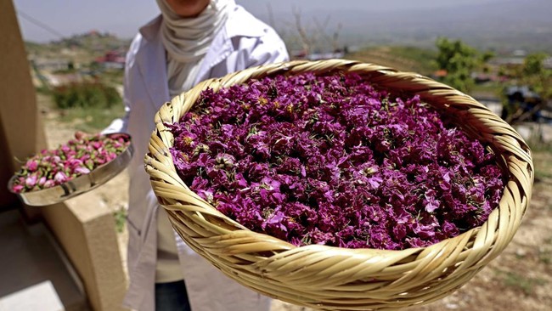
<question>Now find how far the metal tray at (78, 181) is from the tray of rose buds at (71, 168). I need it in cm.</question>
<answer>6.0 cm.</answer>
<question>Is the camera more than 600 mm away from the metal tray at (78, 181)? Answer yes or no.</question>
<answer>Yes.</answer>
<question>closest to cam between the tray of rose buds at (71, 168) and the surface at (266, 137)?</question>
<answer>The surface at (266, 137).</answer>
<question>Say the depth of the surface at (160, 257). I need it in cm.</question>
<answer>143.1 cm.</answer>
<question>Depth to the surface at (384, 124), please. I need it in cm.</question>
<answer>101.6 cm.</answer>
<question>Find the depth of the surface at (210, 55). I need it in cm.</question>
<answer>142.2 cm.</answer>
